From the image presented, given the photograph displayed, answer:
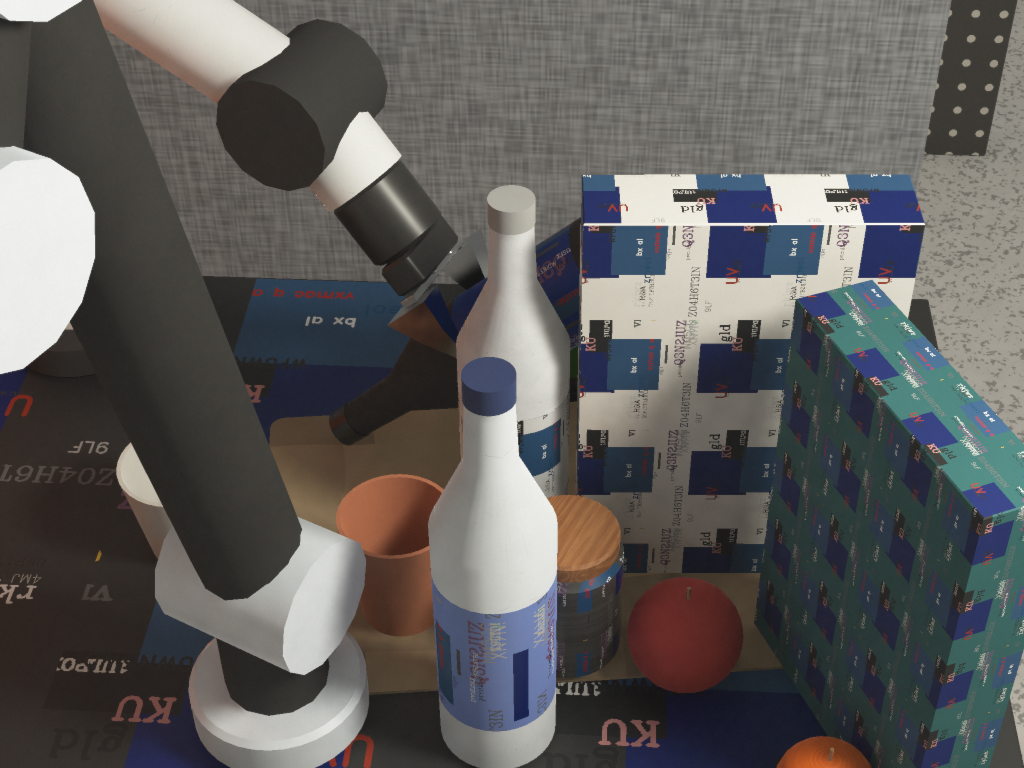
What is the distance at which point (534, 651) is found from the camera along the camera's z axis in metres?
0.99

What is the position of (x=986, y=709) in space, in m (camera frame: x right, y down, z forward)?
(0.272, 0.186, 0.933)

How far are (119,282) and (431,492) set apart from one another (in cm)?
41.3

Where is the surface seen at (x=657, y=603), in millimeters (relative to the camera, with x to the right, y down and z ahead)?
(95, 144, 1066)

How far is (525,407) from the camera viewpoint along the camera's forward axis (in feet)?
3.52

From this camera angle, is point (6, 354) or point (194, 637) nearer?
point (6, 354)

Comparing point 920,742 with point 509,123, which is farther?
point 509,123

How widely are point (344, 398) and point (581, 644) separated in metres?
0.35

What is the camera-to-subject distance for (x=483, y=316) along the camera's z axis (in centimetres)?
105.2

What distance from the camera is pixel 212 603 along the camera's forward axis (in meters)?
0.97

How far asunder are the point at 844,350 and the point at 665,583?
0.24m

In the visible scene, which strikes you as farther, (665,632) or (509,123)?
(509,123)

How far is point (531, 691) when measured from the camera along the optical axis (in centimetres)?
100.8

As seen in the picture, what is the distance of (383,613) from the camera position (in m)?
1.12

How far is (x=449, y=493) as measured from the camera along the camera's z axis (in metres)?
0.93

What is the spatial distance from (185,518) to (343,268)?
784 millimetres

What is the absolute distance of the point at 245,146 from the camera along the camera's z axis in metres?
1.13
